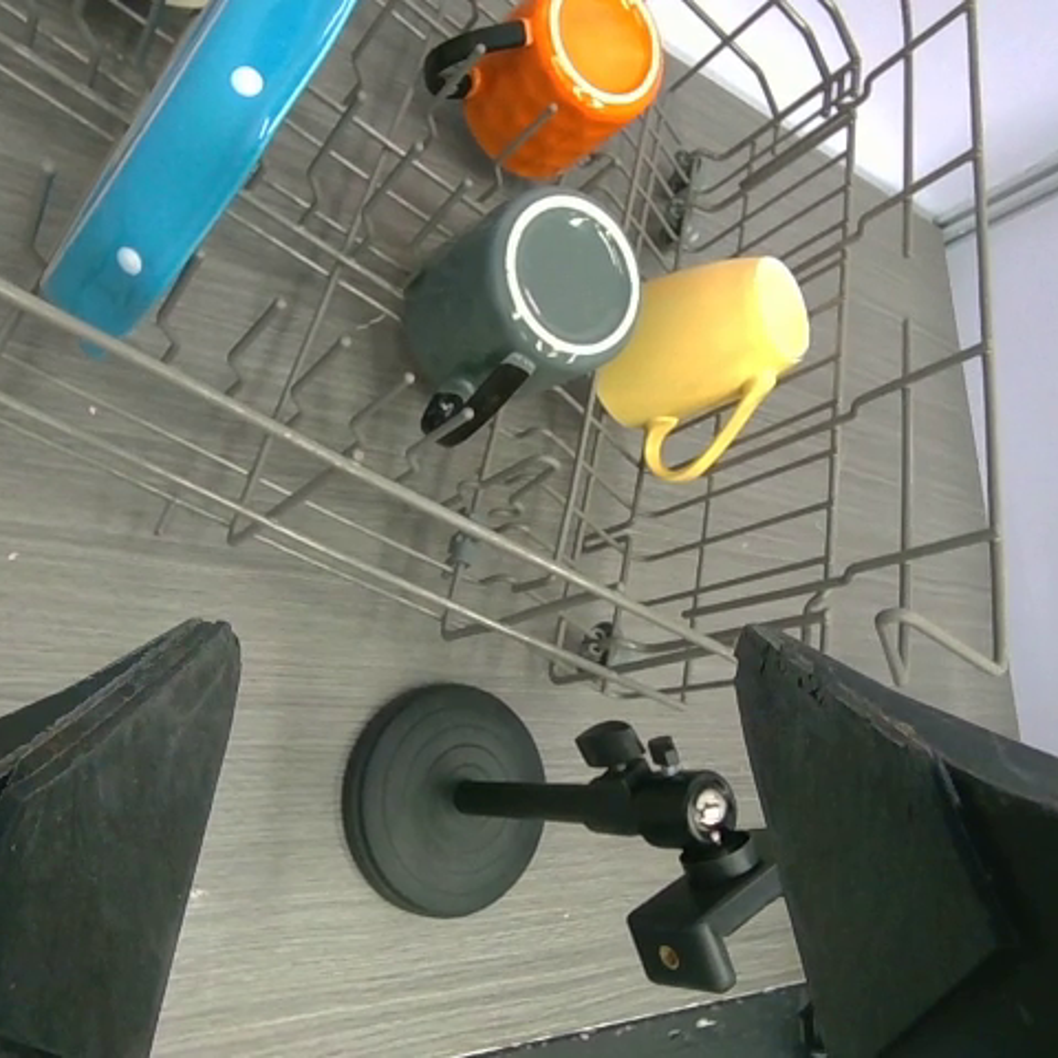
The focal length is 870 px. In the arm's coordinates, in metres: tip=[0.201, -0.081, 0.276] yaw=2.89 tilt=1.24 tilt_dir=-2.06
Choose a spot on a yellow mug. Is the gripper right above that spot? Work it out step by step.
Yellow mug: at (726, 325)
Going straight down, the gripper lands at: (126, 730)
Offset right in the image ≈ 0.232 m
Offset up in the image ≈ 0.201 m
Image right, in the arm's axes = (cos(yaw), sin(yaw)) = (cos(2.89), sin(2.89)) = (-0.969, 0.249)
Image up, in the arm's axes = (-sin(yaw), cos(yaw)) = (-0.249, -0.969)
Move = offset right × image right + offset up × image up = 0.232 × (-0.969, 0.249) + 0.201 × (-0.249, -0.969) = (-0.275, -0.137) m
Goal = tip + move = (0.201, -0.081) + (-0.275, -0.137) = (-0.074, -0.218) m
Length of the move = √((-0.275)² + (-0.137)²) = 0.307 m
Lined up (within 0.02 m)? 0.307 ≥ 0.02, so no
